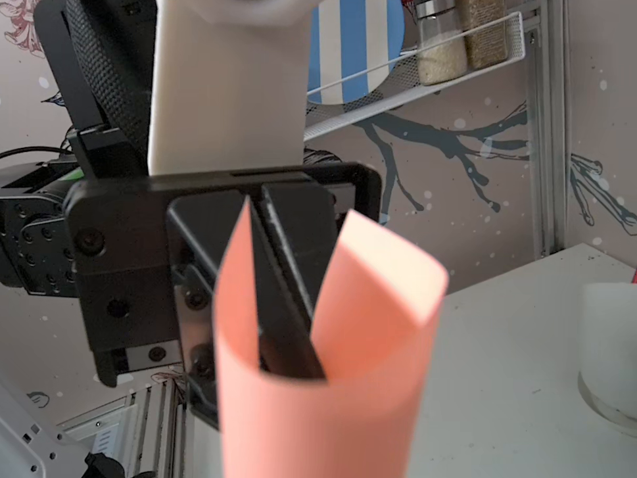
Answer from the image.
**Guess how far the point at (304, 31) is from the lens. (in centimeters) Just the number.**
12.9

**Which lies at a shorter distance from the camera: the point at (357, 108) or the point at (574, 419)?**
point at (574, 419)

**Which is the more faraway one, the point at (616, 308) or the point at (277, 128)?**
point at (616, 308)

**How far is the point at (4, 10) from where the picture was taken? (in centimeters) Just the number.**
55.7

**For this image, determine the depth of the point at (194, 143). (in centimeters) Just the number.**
13.4

